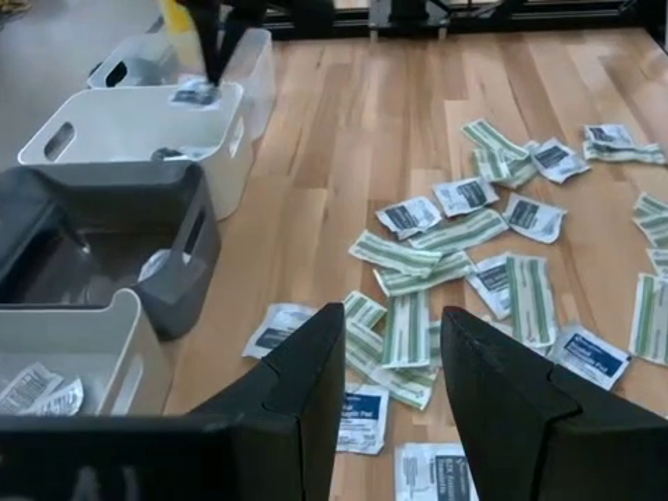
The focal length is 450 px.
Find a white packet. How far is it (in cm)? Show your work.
Pixel: (366, 397)
Edges: (359, 452), (367, 384)
Size in pixels = √((367 − 359)² + (452 − 384)²) = 68 px
True size ≈ 4.6 cm
Depth = focal length × true size / size in pixels = 450 × 4.6 / 68 = 30.4 cm
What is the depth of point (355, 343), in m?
0.345
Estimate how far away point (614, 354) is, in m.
0.327
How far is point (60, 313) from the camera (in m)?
0.315
